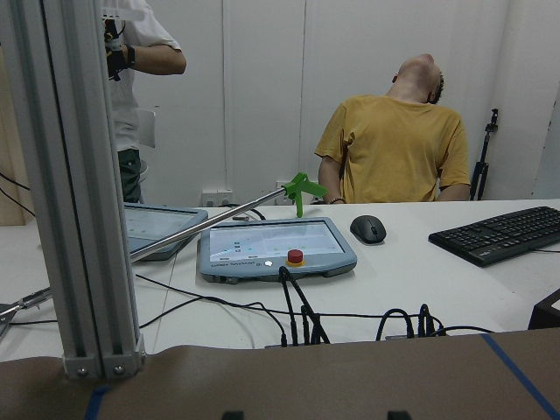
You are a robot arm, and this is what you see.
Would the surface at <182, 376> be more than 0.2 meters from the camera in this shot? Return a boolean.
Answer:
true
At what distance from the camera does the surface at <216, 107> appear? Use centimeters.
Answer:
220.5 centimeters
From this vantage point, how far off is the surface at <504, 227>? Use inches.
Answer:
38.1 inches
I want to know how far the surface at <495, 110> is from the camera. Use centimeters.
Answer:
208.6 centimeters
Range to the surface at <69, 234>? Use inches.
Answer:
13.0 inches
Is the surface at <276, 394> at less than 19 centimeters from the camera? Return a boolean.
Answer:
false
